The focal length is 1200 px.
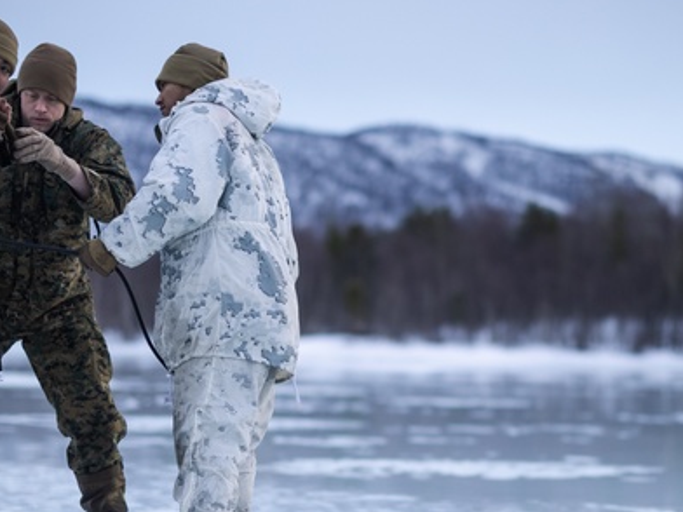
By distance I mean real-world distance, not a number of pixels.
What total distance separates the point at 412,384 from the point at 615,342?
4514 centimetres

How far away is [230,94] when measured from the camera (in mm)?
4475

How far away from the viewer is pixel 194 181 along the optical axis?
4.20 m

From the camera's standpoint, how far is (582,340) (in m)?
70.8

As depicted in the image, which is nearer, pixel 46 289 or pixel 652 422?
pixel 46 289

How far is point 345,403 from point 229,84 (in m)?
16.9

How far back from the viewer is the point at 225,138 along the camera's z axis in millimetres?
4342

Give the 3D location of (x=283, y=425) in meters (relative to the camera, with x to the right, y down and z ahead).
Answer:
(-0.75, 2.18, 15.34)

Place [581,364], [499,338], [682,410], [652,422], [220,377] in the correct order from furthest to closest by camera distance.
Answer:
1. [499,338]
2. [581,364]
3. [682,410]
4. [652,422]
5. [220,377]

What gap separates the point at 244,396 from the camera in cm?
425

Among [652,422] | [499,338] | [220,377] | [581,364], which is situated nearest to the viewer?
[220,377]

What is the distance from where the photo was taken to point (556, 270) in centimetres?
7824

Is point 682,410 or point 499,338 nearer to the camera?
point 682,410

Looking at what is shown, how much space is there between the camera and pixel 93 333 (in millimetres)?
4795

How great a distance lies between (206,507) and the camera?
13.8ft

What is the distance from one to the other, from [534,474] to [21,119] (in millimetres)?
6199

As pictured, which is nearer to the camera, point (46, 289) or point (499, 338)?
point (46, 289)

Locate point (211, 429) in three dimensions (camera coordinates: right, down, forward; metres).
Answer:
(-0.45, 0.61, 4.21)

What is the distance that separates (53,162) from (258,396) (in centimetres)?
115

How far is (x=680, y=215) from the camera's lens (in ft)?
247

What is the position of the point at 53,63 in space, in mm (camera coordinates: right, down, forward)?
(-1082, -717, 4704)

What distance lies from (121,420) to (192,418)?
832 millimetres

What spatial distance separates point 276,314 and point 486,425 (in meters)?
11.9
